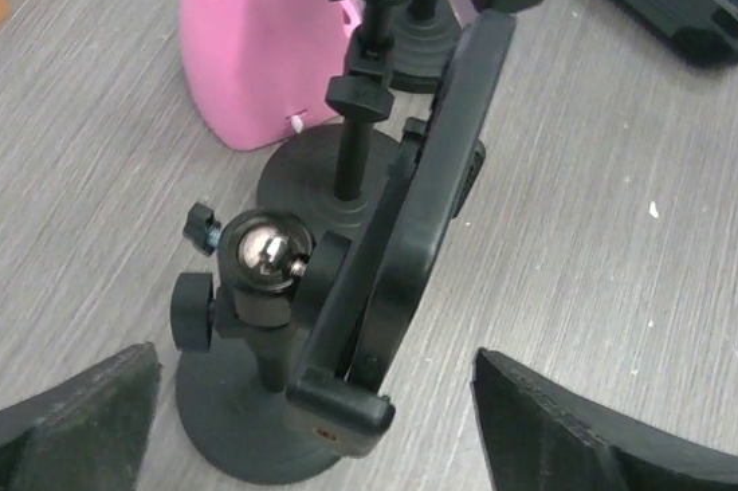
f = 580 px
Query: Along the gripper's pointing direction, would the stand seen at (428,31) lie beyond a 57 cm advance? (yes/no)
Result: no
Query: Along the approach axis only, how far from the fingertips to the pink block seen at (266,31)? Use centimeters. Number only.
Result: 22.8
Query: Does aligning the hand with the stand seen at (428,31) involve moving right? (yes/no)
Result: yes
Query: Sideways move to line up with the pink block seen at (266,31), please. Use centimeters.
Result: left 2.7
